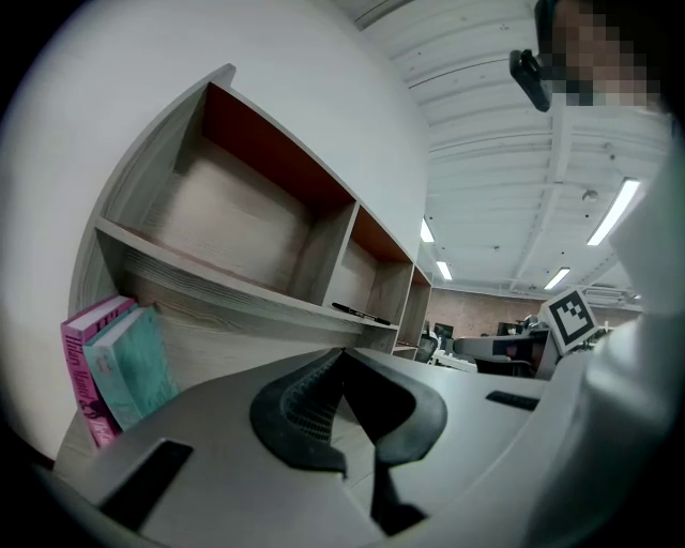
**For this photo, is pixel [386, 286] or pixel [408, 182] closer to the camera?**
Pixel [386, 286].

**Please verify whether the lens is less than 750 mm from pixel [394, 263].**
Yes.

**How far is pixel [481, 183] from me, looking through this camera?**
1524 mm.

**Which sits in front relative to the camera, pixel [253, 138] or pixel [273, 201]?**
Pixel [253, 138].

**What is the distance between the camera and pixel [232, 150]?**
221 mm.

